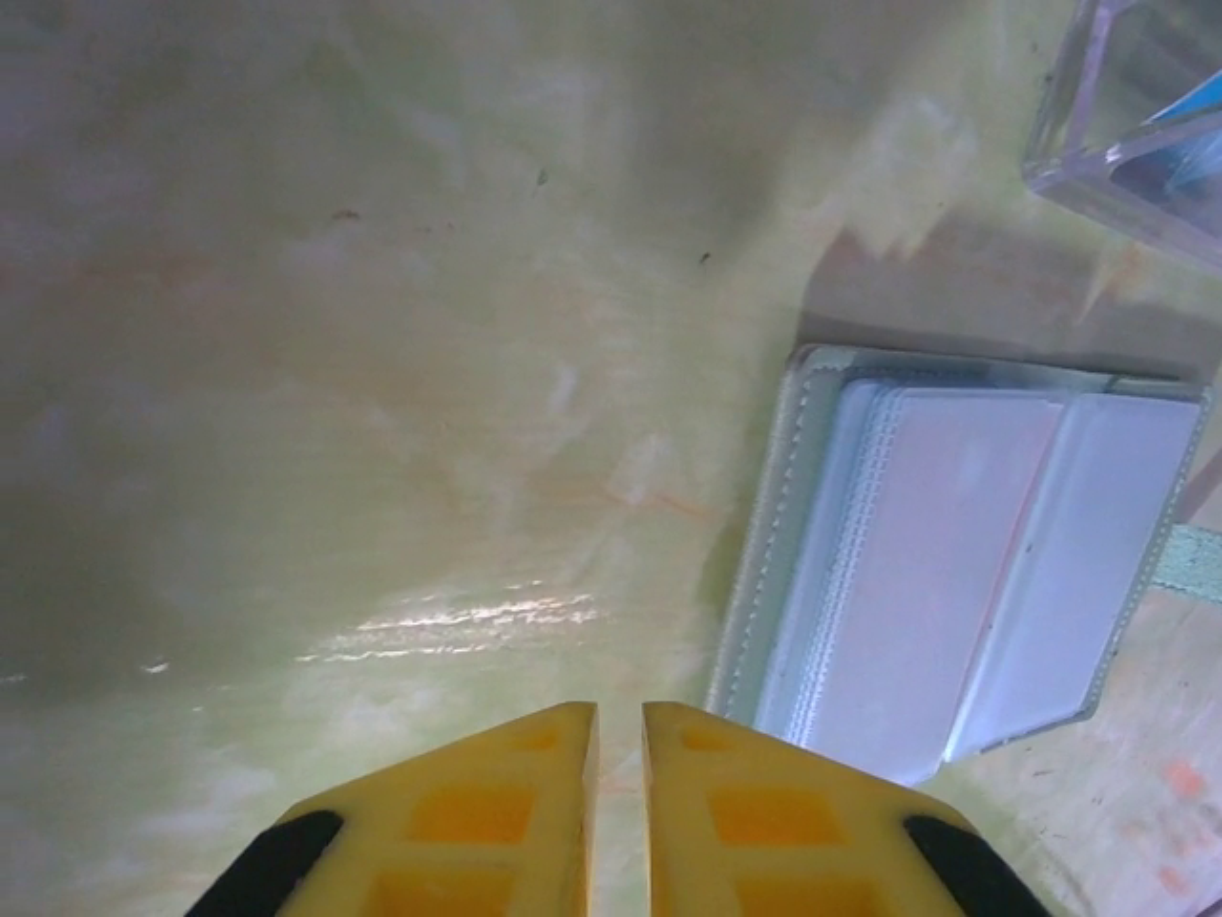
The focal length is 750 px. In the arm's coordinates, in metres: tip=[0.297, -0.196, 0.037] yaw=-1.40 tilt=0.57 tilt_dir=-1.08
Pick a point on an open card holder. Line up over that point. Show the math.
Open card holder: at (955, 574)
Going straight down, the gripper lands at: (534, 601)
Gap right in the picture ≈ 0.090 m
Gap up in the picture ≈ -0.013 m, ignoring height (the point only appears above the landing spot because of the viewpoint)
Picture right, in the arm's axes = (cos(yaw), sin(yaw)) = (cos(-1.40), sin(-1.40)) = (0.170, -0.985)
Picture up, in the arm's axes = (-sin(yaw), cos(yaw)) = (0.985, 0.170)
Move = gap right × picture right + gap up × picture up = 0.090 × (0.170, -0.985) + (-0.013) × (0.985, 0.170) = (0.002, -0.091) m
New position = tip + move = (0.297, -0.196) + (0.002, -0.091) = (0.299, -0.287) m
Distance to move = √(0.002² + (-0.091)²) = 0.091 m
Lined up before moving (within 0.02 m)? 0.091 ≥ 0.02, so no
